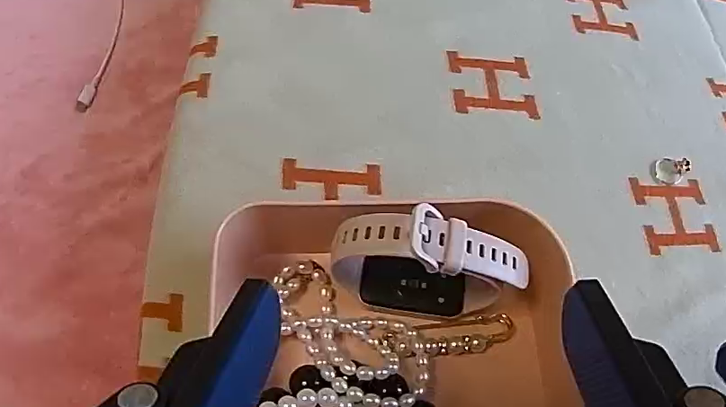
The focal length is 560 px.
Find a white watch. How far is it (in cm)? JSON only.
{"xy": [444, 245], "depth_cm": 18.5}
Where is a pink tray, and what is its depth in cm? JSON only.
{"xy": [509, 403], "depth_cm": 20.8}
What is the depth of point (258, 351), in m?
0.102
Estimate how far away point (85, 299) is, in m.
0.328
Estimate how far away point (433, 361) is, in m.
0.215
